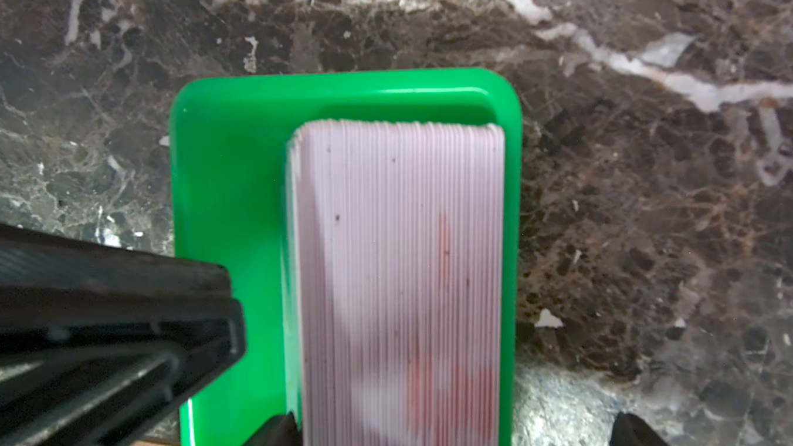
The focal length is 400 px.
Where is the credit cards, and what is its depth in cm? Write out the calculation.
Position in the image: (398, 273)
Endpoints: (295, 316), (499, 320)
Size in the image = √((499 - 295)² + (320 - 316)²) = 204 px
Real size ≈ 5.1 cm
Depth = focal length × real size / size in the image = 400 × 5.1 / 204 = 10.0 cm
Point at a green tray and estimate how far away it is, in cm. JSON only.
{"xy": [233, 138], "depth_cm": 11.6}
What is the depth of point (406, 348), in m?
0.093
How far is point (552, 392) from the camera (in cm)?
13.0
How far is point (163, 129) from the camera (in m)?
0.159
